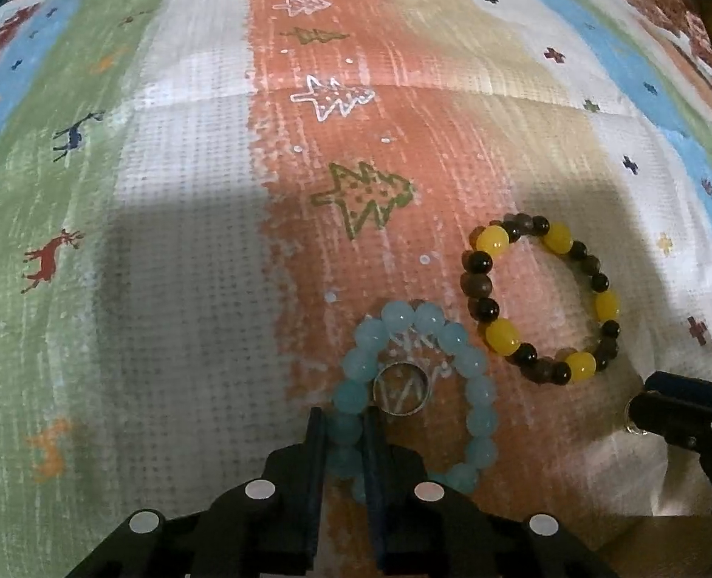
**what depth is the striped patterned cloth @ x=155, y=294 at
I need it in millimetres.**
123 millimetres.

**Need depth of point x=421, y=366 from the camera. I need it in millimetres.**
126 millimetres.

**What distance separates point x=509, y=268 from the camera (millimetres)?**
146 millimetres.

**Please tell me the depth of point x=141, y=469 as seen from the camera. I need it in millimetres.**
99 millimetres.

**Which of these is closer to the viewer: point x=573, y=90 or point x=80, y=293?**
Point x=80, y=293.

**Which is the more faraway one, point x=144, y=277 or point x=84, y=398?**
Point x=144, y=277.

